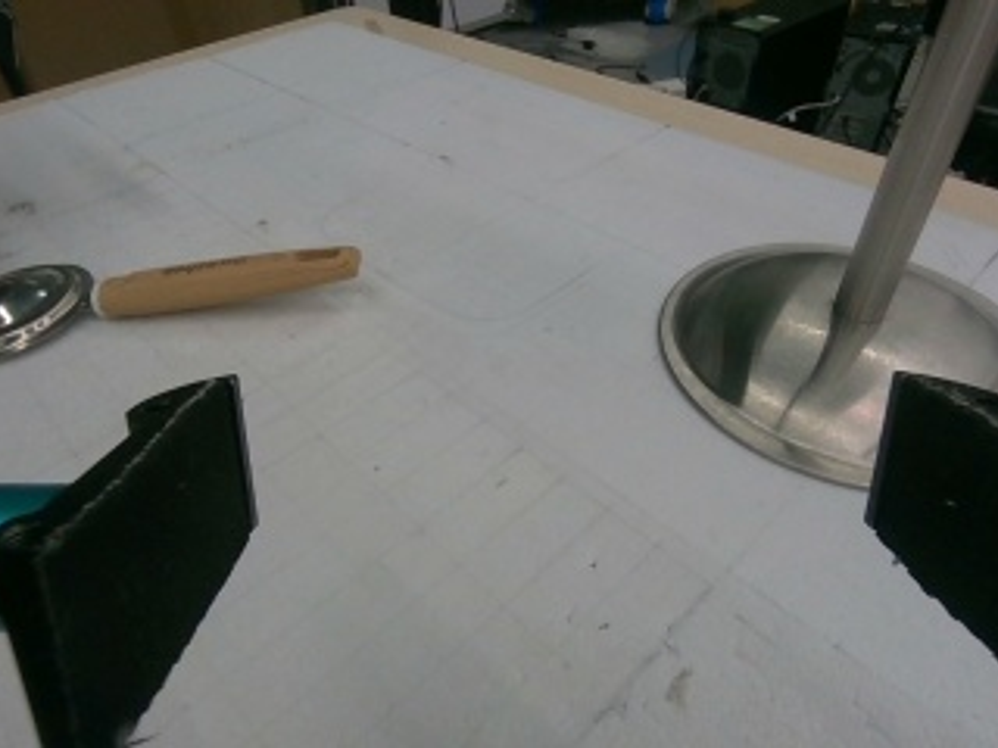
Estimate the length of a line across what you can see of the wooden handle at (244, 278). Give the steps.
Physical span ≈ 12.1 cm
Edge pixels: (94, 300), (359, 262)
Span in the image = √((359 − 94)² + (300 − 262)²) = 268 px
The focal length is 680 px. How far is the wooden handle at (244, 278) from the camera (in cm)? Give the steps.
Distance from the camera = focal length × physical span ÷ span in the image = 680 × 12.1 ÷ 268 = 30.7 cm
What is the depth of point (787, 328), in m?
0.276
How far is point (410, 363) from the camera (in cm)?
28.1
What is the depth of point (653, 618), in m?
0.195
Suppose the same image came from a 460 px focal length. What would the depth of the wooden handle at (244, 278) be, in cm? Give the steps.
Distance from the camera = focal length × physical span ÷ span in the image = 460 × 12.1 ÷ 268 = 20.8 cm
